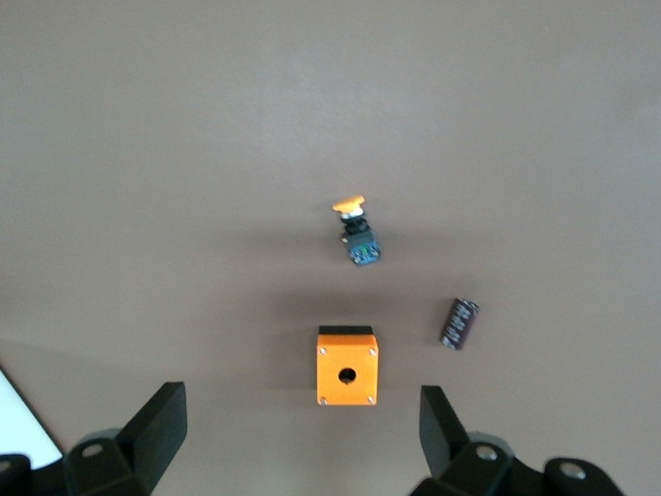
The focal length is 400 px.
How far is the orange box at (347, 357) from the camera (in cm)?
49.4
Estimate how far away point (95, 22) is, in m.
0.45
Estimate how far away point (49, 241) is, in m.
0.51
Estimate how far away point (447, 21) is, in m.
0.46
